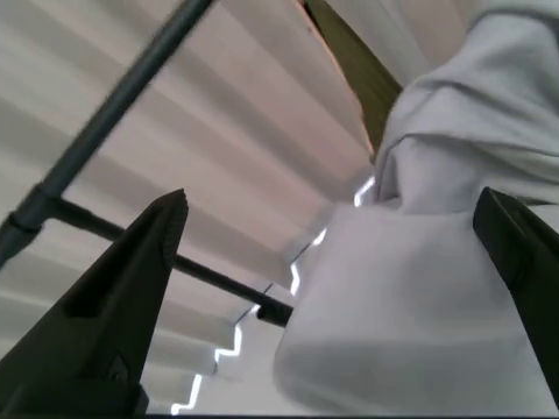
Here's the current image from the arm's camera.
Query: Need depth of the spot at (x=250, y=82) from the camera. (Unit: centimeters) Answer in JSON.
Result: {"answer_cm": 117.3}
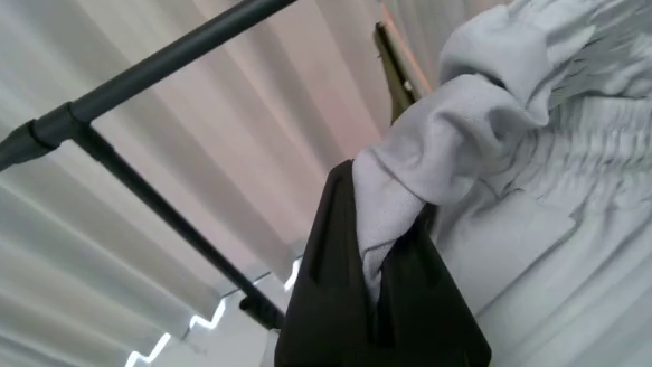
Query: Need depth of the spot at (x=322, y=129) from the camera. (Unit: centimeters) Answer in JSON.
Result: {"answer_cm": 126.1}
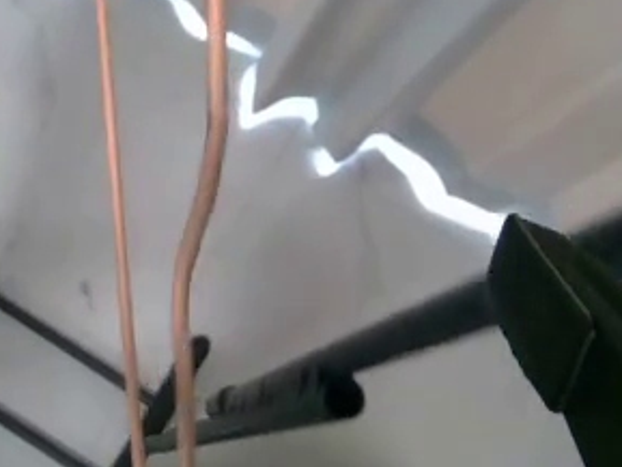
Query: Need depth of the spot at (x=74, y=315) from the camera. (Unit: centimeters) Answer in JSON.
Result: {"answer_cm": 105.5}
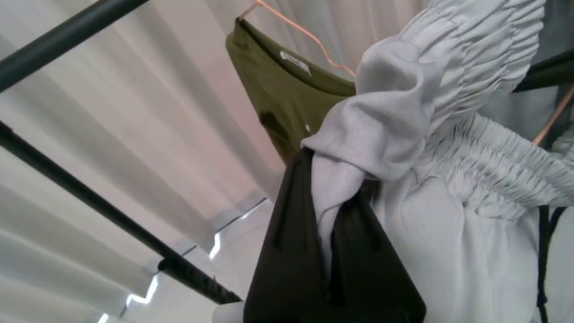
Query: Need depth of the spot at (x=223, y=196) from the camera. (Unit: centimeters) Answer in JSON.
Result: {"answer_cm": 149.1}
